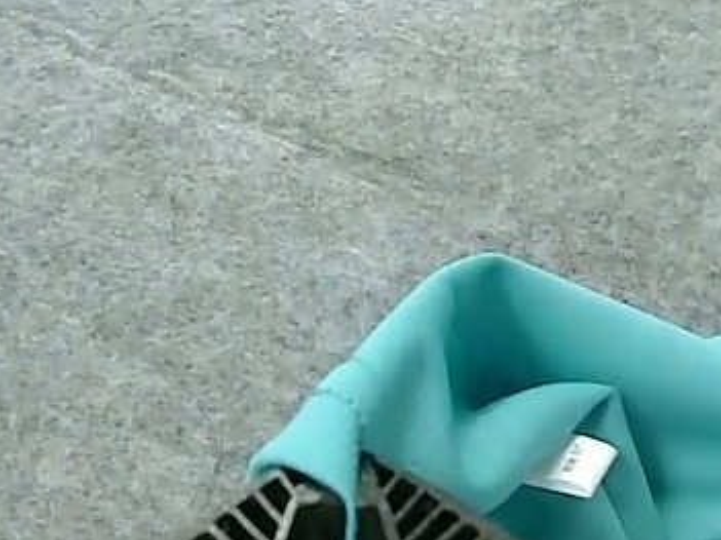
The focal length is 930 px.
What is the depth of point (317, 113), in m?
0.273
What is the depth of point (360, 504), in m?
0.122
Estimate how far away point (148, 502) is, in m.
0.223
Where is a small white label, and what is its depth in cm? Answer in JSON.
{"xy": [574, 469], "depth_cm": 17.4}
